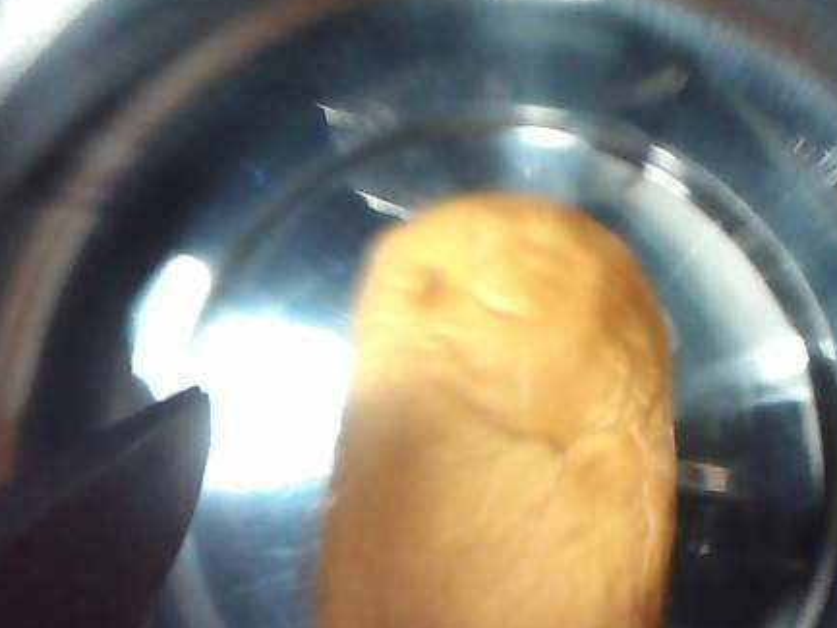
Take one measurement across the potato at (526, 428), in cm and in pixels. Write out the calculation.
Actual size: about 4.3 cm
Edge pixels: (343, 428), (673, 428)
Size in pixels = 673 - 343 = 330 px
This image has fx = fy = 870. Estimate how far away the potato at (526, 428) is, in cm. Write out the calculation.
Distance from the camera = focal length * actual size / size in pixels = 870 * 4.3 / 330 = 11.3 cm
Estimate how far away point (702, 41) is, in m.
0.152
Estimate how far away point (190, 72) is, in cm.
15.0
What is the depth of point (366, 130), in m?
0.172
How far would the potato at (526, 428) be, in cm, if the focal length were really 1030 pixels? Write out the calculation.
Distance from the camera = focal length * actual size / size in pixels = 1030 * 4.3 / 330 = 13.4 cm
